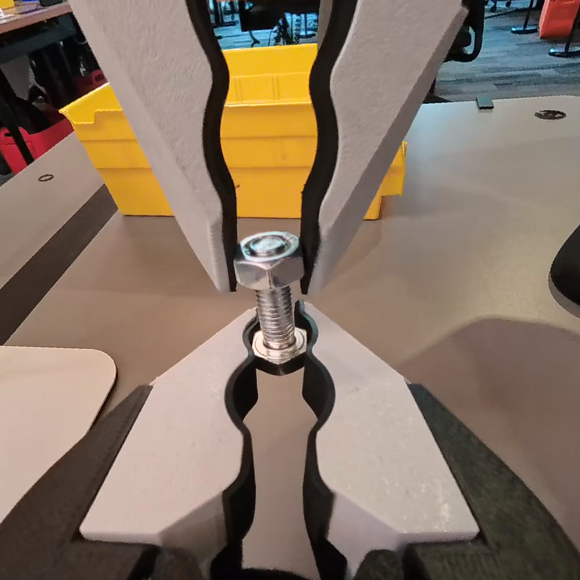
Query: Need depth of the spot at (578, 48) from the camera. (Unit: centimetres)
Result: It's roughly 378.5 centimetres from the lens.
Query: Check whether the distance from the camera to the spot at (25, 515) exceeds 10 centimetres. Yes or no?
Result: No
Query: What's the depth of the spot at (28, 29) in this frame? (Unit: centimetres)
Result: 223.4 centimetres or so.
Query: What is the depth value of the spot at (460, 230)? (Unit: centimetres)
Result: Maybe 35.7 centimetres.
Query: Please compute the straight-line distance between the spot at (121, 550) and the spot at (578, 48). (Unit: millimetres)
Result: roughly 4927 millimetres
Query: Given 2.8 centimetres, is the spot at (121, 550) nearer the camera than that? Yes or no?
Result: No
